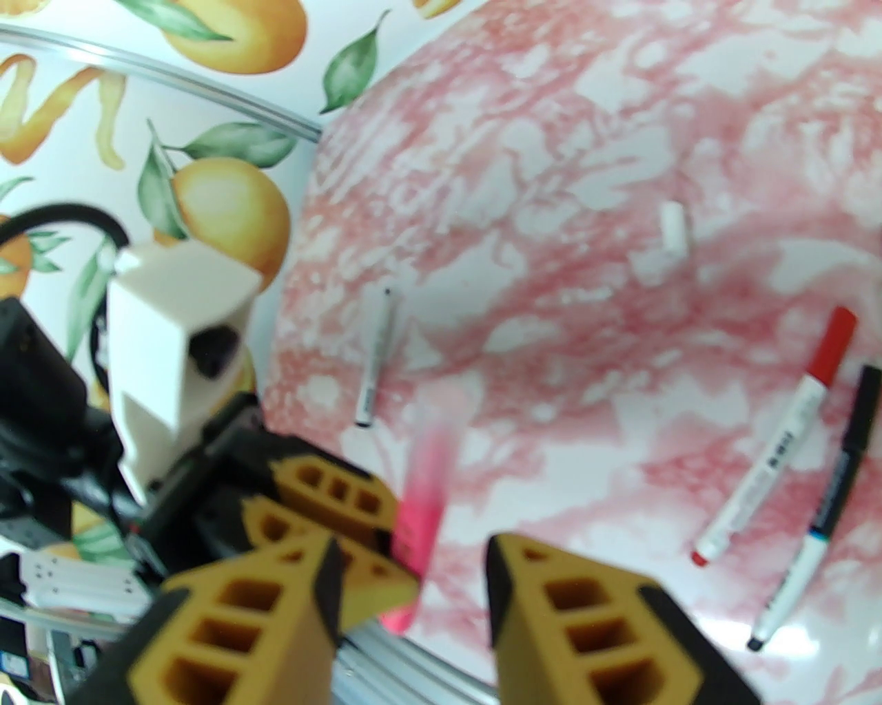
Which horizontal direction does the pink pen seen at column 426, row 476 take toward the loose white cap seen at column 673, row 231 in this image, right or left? right
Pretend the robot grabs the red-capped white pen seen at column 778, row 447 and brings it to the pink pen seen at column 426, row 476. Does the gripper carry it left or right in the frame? left
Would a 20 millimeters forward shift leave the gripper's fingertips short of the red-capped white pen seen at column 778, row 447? yes
